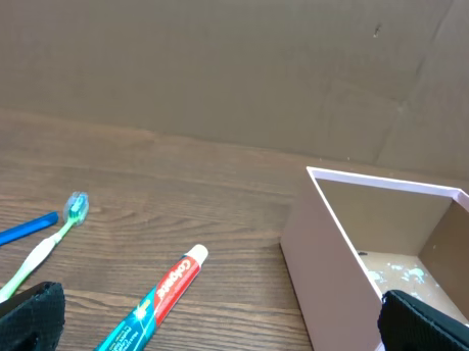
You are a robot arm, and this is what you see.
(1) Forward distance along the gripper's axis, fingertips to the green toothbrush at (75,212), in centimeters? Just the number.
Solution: 23
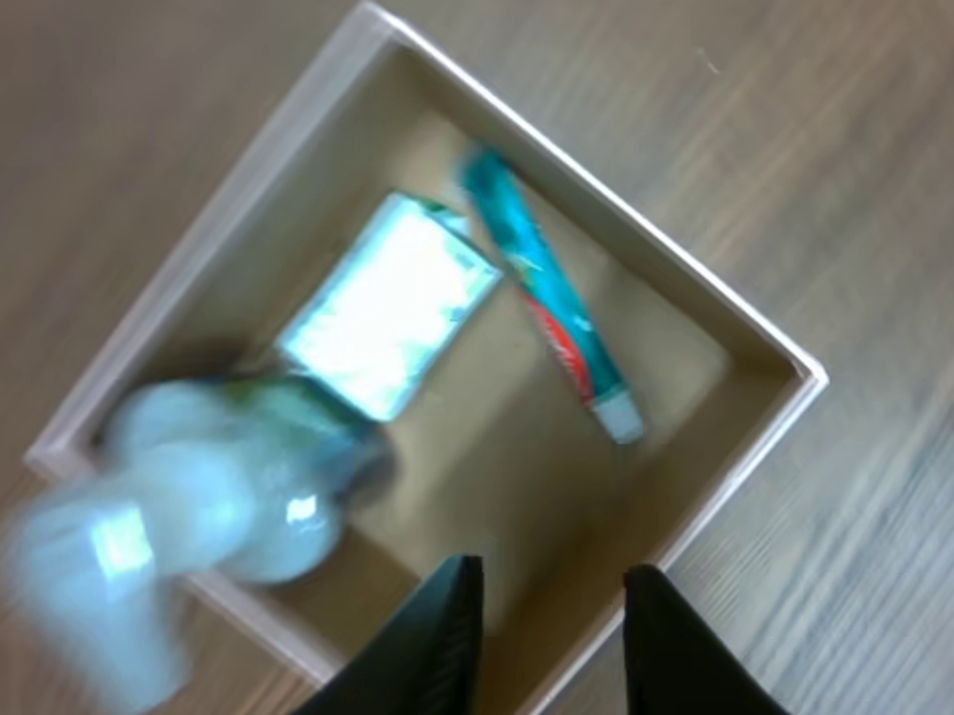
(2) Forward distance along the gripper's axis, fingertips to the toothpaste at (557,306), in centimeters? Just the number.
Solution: 20
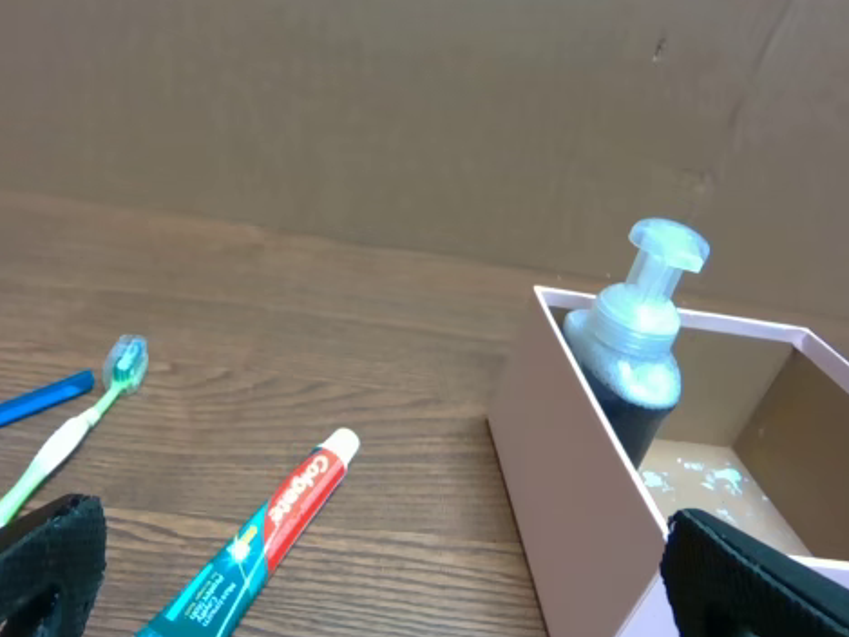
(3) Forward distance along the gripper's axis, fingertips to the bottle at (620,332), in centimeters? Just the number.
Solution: 18
